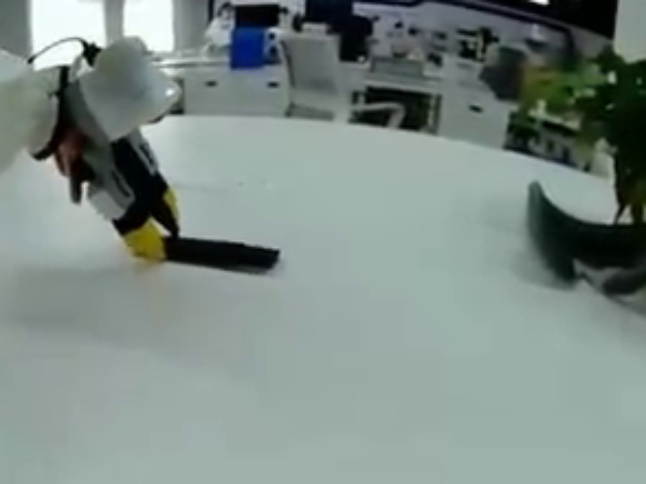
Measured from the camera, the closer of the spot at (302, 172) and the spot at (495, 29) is the spot at (302, 172).
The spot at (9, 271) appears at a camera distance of 397 millimeters.
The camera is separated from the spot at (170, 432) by 234 millimeters.
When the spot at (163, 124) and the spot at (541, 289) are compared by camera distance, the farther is the spot at (163, 124).
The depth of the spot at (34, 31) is 3925 millimeters.
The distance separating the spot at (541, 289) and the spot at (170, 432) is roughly 367 millimeters.
